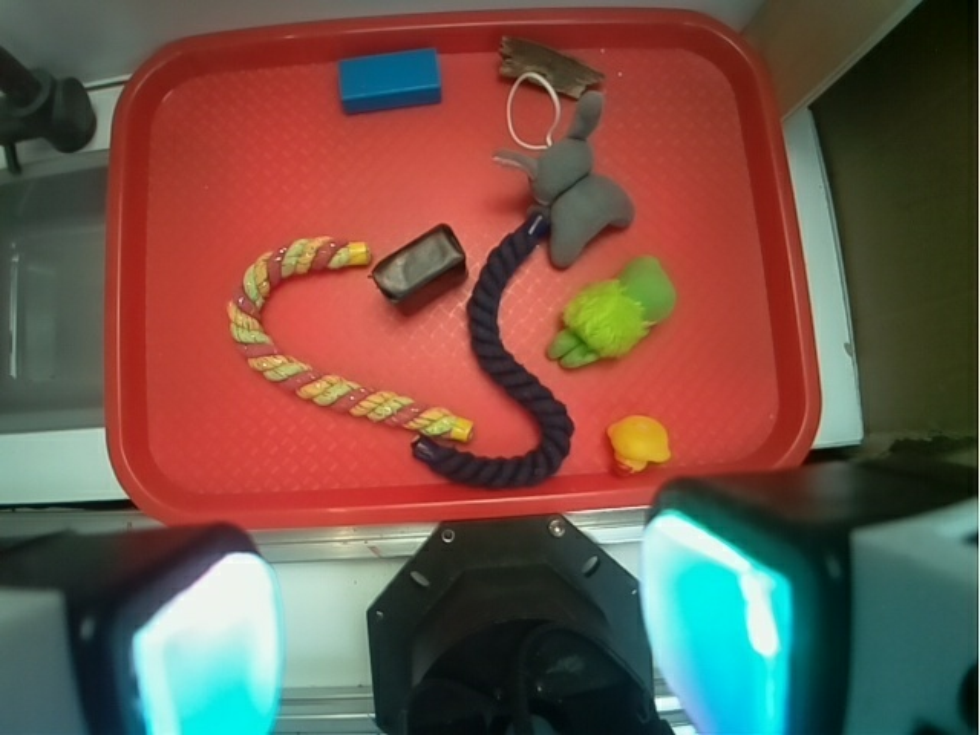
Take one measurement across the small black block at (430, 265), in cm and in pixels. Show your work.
Actual size ≈ 4.4 cm
Edge pixels: (384, 294), (461, 247)
Apparent size = √((461 − 384)² + (294 − 247)²) = 90 px
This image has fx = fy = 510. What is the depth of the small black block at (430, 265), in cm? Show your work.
Distance = focal length × actual size ÷ apparent size = 510 × 4.4 ÷ 90 = 24.9 cm
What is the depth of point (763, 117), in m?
0.285
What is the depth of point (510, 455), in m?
0.278
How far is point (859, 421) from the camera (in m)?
0.294
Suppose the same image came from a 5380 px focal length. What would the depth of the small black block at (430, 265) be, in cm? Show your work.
Distance = focal length × actual size ÷ apparent size = 5380 × 4.4 ÷ 90 = 263.0 cm
